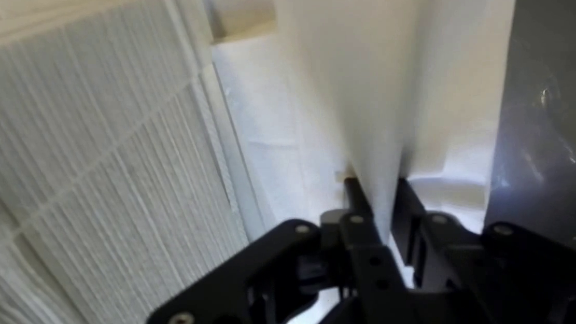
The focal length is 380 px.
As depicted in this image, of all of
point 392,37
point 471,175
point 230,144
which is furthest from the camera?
point 230,144

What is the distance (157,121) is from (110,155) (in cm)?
2.6

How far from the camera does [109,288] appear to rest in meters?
0.114

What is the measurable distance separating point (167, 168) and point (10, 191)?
0.059 m

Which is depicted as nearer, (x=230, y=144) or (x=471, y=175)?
(x=471, y=175)

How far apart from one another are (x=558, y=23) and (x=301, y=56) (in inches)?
9.52

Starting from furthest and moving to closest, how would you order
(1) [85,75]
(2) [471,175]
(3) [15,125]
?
(2) [471,175]
(1) [85,75]
(3) [15,125]

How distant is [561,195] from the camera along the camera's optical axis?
346 mm

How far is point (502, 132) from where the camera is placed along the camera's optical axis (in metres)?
0.324

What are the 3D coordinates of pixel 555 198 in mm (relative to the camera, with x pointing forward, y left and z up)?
(349, -254, -35)

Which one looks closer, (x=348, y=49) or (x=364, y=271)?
(x=364, y=271)

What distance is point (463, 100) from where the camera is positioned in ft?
0.463

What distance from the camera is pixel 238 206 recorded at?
0.645 feet

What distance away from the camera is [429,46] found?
0.132 meters

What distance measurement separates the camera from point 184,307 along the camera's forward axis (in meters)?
0.088

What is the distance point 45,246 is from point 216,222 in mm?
87

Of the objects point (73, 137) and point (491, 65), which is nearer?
point (73, 137)

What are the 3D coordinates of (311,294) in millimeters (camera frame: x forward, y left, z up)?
(123, -8, -43)

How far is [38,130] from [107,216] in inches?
1.27

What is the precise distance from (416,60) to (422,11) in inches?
0.64

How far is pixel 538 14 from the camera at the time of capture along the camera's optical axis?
0.891ft

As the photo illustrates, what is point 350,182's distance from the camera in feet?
0.513

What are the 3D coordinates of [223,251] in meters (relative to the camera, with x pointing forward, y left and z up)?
(0.182, 0.030, -0.043)
